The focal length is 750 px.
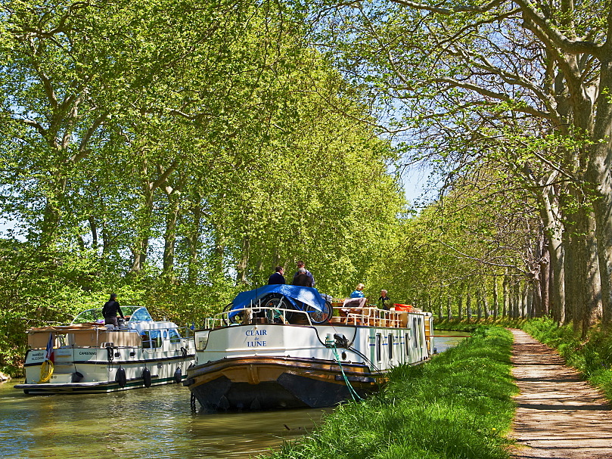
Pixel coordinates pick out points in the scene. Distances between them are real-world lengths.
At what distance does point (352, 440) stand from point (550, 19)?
52.5 feet

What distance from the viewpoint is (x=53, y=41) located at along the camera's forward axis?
109ft

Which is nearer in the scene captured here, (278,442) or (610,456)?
(610,456)

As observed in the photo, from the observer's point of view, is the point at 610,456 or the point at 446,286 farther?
the point at 446,286

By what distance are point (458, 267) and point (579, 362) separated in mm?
40240

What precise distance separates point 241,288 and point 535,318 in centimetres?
2729

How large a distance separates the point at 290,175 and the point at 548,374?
24454 mm

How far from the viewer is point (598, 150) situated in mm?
21128

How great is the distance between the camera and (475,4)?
63.3 ft

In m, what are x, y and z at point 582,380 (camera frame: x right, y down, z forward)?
(6.36, 3.48, 17.16)

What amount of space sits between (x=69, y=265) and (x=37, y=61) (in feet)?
29.5

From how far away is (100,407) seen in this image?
22.3 m

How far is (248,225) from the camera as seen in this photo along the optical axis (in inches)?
1481

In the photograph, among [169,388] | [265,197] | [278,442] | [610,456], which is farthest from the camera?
[265,197]

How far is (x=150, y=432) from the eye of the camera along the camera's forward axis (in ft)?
54.5

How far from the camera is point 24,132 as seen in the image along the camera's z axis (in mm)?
34511

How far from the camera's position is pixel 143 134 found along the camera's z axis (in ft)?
112

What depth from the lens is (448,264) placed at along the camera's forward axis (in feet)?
184

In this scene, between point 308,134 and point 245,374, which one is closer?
point 245,374

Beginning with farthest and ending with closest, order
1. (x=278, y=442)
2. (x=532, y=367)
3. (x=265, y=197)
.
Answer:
(x=265, y=197) > (x=532, y=367) > (x=278, y=442)

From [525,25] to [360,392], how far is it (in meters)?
11.2

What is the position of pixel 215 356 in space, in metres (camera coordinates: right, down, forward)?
(-2.45, 3.46, 20.35)

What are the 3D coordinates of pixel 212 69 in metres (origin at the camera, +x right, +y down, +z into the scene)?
(-3.22, -5.48, 25.77)
